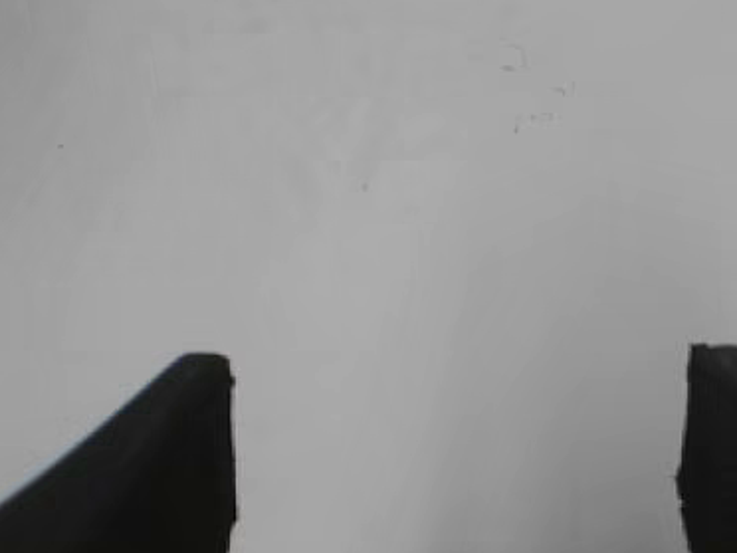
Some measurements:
which is nearer, the surface at (315, 157) or the surface at (228, 456) surface at (228, 456)
Give me the range from the camera to the surface at (355, 377). (Unit: centimetres) 38.2
What is the true 3D distance from the surface at (228, 456) to the surface at (355, 377) in centimetres? 26.2
How much distance separates the camera from the surface at (607, 260) in centimetres? 39.6
